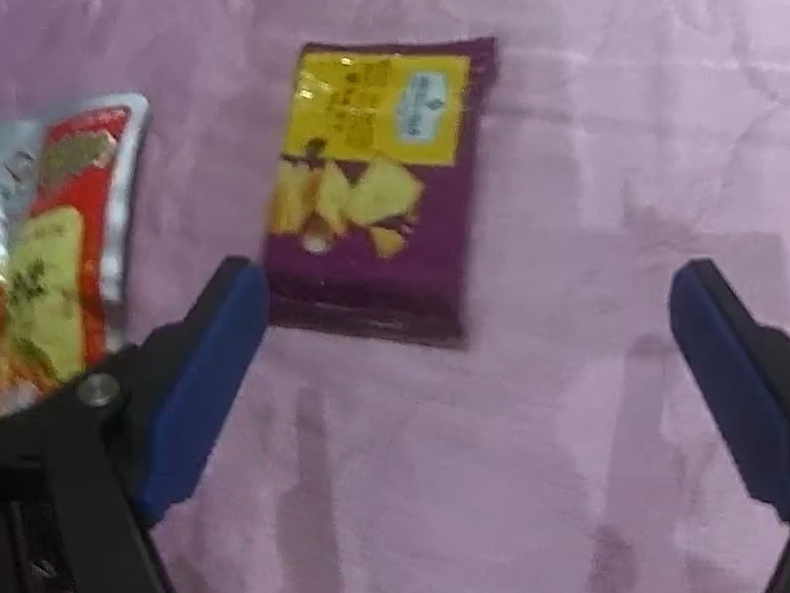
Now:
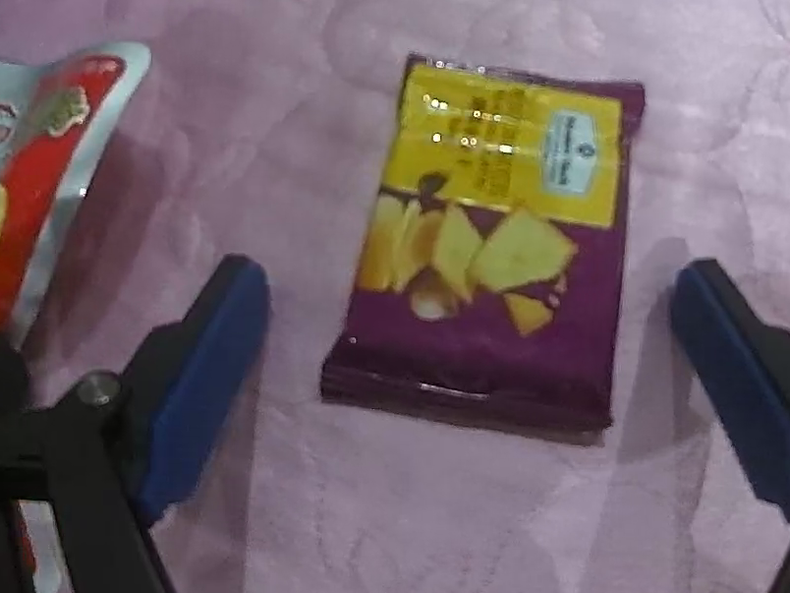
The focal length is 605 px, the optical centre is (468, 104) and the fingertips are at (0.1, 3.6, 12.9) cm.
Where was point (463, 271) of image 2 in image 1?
[338, 213]
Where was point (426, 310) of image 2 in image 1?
[313, 245]
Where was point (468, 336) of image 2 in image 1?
[342, 262]
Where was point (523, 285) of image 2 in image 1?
[382, 219]
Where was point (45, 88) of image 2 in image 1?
[55, 133]
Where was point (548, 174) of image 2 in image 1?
[401, 127]
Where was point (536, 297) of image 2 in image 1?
[393, 228]
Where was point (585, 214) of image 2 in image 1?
[431, 156]
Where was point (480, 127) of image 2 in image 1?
[353, 96]
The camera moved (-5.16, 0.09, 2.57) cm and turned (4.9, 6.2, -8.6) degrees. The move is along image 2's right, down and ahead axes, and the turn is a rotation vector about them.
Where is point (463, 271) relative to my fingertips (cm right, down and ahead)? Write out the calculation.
Match in image 1: (338, 213)
Lens distortion: small
Corrected for the turn = (338, 213) rotated by (-4.9, -6.2, 8.6) degrees = (245, 245)
Shift in x = 245 − 463 = -218 px
Pixels from centre = 245 − 468 = -223 px
Depth = (focal length × move right − pixels from centre × move ahead) / shift = (605 × (-5.16) − (-223) × 2.57) / (-218) = (-3121.8 − (-573.11)) / (-218) = -2548.69 / (-218) = 11.7 cm
Right of the camera = (x − centre x) × depth / focal length = (463 − 468) × 11.7 / 605 = -0.1 cm
Down from the camera = (y − centre y) × depth / focal length = (271 − 104) × 11.7 / 605 = 3.2 cm
From the fingertips = (right, down, depth) − fingertips = (-0.1, 3.2, 11.7) − (0.1, 3.6, 12.9) = (-0.2, -0.4, -1.2) cm
Between the fingers? yes
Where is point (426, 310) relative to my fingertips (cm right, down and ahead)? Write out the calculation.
Match in image 1: (313, 245)
Lens distortion: small
Corrected for the turn = (313, 245) rotated by (-4.9, -6.2, 8.6) degrees = (212, 275)
Shift in x = 212 − 426 = -214 px
Pixels from centre = 212 − 468 = -256 px
Depth = (focal length × move right − pixels from centre × move ahead) / shift = (605 × (-5.16) − (-256) × 2.57) / (-214) = (-3121.8 − (-657.92)) / (-214) = -2463.88 / (-214) = 11.5 cm
Right of the camera ≈ -0.8 cm
Down from the camera ≈ 4.1 cm
From the fingertips = (right, down, depth) − fingertips = (-0.8, 4.1, 11.5) − (0.1, 3.6, 12.9) = (-0.9, 0.5, -1.4) cm
Between the fingers? yes
